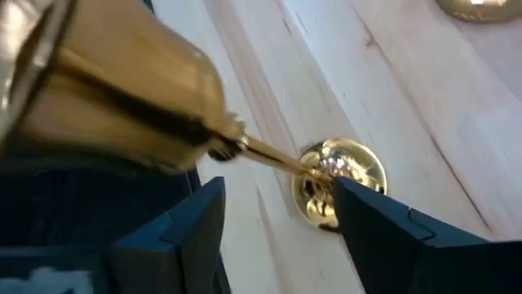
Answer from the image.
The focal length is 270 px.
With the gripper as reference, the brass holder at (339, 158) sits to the right.
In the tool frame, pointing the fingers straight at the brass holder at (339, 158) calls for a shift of 0.05 meters right and 0.02 meters down.
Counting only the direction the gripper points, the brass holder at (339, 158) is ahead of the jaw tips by 0.08 meters.
